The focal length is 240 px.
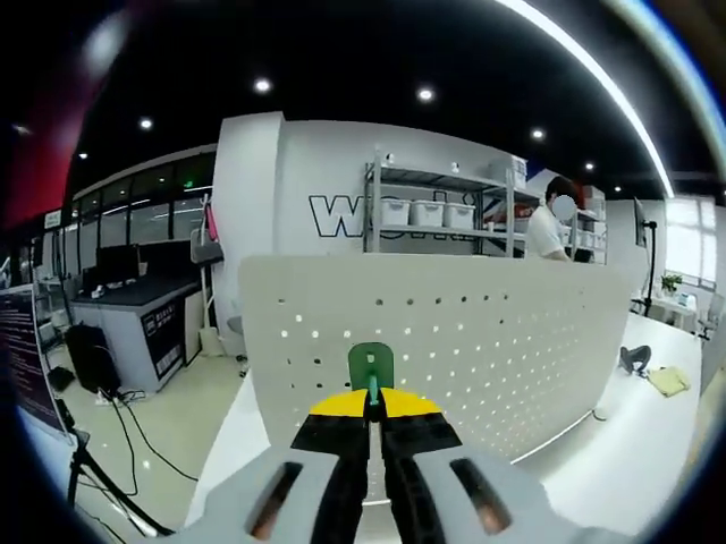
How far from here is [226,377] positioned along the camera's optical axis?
1684 mm

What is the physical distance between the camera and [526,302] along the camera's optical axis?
8.55 inches

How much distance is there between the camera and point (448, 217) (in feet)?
7.084

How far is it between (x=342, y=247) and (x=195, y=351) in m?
1.950

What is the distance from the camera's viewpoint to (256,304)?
0.577 feet

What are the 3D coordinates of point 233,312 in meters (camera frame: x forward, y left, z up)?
(2.178, 1.407, -0.360)

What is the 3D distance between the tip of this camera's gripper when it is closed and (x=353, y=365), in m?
0.008

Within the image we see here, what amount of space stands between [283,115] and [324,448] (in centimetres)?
291.2

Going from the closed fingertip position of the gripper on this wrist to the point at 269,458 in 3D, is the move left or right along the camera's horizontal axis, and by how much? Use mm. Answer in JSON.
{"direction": "left", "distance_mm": 27}

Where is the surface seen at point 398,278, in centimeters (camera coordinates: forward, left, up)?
(19.0, -2.3, -0.1)

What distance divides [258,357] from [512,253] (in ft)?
8.784

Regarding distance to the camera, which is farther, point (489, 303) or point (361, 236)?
point (361, 236)

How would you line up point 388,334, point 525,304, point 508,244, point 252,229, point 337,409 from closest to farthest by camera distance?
point 337,409 → point 388,334 → point 525,304 → point 252,229 → point 508,244

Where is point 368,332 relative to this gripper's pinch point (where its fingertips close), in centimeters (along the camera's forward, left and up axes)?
(6.9, -0.2, 0.5)

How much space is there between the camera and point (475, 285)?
0.665ft

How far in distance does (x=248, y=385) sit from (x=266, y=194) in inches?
80.27

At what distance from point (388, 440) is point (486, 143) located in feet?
12.220

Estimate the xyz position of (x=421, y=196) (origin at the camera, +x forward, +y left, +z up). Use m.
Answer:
(2.665, -0.614, 0.951)

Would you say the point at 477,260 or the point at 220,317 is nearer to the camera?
the point at 477,260

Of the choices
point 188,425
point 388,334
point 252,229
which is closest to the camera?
point 388,334

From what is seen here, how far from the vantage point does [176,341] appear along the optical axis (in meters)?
1.597

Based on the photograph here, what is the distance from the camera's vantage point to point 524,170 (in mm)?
2327

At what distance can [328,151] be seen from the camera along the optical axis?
7.982 feet

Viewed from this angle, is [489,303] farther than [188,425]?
No

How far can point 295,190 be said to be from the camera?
2430 millimetres

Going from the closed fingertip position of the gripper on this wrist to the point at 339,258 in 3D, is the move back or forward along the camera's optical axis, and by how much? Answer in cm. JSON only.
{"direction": "forward", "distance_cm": 5.6}

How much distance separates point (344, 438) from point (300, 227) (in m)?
2.607
